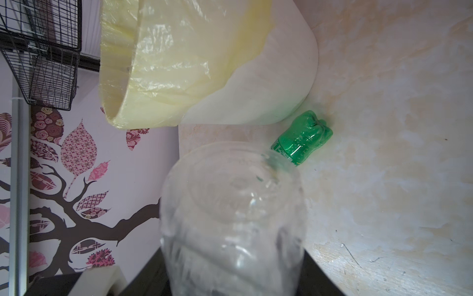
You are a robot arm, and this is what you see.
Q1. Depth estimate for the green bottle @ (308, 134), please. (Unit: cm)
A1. 27.2

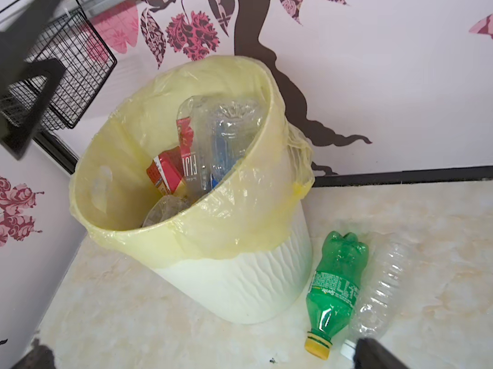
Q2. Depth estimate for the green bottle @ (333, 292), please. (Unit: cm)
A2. 40.2

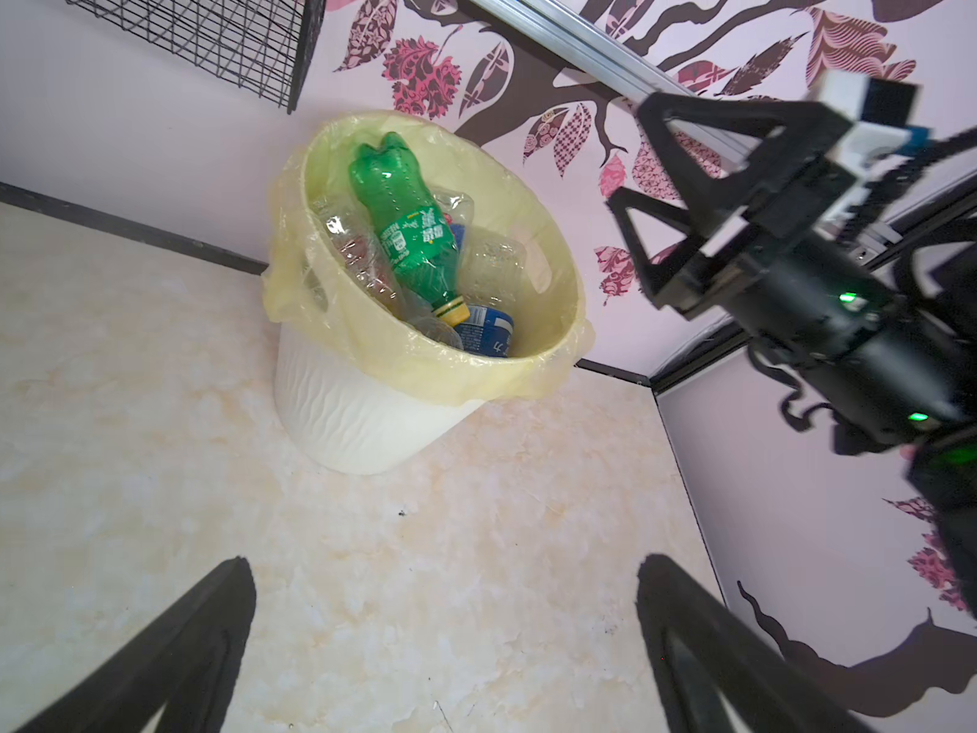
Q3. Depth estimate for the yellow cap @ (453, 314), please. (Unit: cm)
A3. 35.7

